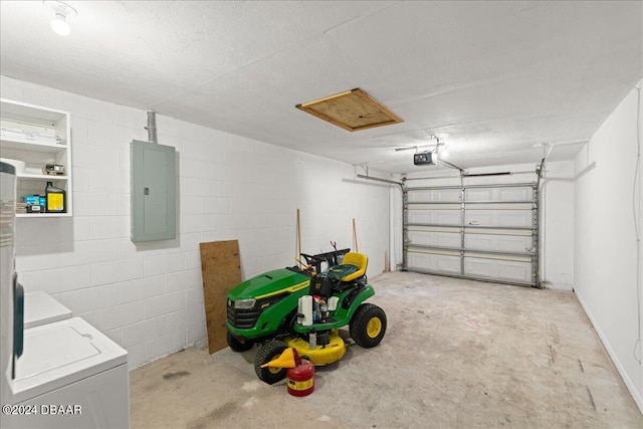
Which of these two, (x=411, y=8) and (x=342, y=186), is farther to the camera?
(x=342, y=186)

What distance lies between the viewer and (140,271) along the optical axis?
2840 millimetres

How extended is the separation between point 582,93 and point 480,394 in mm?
2580

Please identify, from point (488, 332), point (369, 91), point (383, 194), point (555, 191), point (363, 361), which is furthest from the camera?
point (383, 194)

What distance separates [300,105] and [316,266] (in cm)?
174

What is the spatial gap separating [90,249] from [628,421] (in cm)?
427

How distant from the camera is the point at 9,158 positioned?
2066 mm

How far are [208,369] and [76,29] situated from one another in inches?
107

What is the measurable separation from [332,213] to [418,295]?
2090 mm

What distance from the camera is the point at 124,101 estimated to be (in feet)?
8.61

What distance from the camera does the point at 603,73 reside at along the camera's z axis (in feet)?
6.84

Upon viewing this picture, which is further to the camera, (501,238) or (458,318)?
(501,238)

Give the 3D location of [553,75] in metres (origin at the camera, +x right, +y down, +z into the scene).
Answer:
(1.63, -0.98, 2.11)

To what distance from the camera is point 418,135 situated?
145 inches

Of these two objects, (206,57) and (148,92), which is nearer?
(206,57)

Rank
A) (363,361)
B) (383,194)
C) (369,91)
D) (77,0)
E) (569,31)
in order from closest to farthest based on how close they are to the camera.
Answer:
1. (77,0)
2. (569,31)
3. (369,91)
4. (363,361)
5. (383,194)

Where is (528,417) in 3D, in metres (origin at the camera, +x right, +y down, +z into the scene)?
(1.48, 1.45, 2.14)

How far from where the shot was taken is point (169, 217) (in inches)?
116

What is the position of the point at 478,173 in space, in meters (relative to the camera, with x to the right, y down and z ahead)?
(3.35, -0.88, 6.40)

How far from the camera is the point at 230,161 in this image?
144 inches

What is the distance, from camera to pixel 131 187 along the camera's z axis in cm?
274

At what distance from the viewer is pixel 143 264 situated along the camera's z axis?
286cm

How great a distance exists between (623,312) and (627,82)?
1.91 meters
